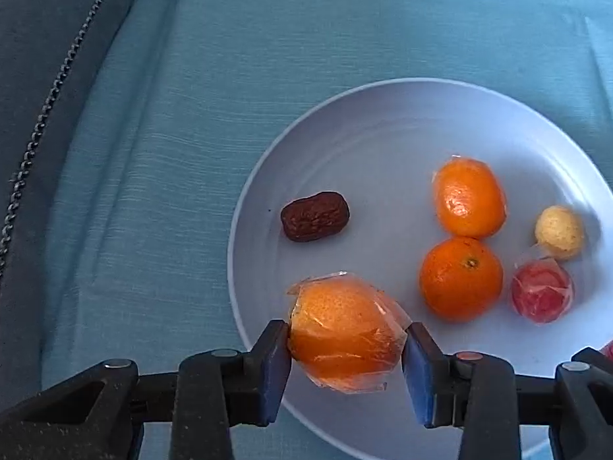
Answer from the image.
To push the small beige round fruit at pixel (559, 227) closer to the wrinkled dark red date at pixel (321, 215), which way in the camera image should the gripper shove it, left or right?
Left.

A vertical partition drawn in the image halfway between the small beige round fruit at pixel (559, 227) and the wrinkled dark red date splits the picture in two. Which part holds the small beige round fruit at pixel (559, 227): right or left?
Right.

